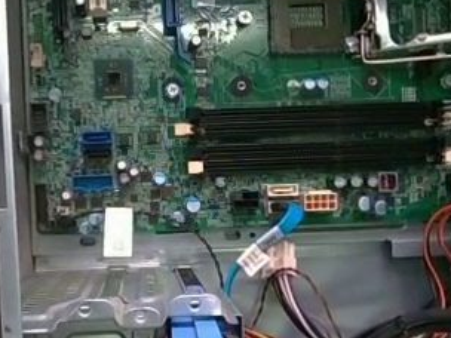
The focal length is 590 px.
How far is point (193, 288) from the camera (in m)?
0.225
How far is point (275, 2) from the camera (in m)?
0.329
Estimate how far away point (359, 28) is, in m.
0.331
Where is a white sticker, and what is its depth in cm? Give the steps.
Position in the image: (117, 218)
Opposite edges: (118, 208), (118, 257)
Span in pixels = 257 - 208 = 49 px
Physical span ~ 2.3 cm
Distance from the camera = focal length * physical span / span in pixels = 590 * 2.3 / 49 = 27.7 cm
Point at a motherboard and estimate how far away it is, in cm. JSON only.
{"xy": [206, 94], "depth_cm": 33.0}
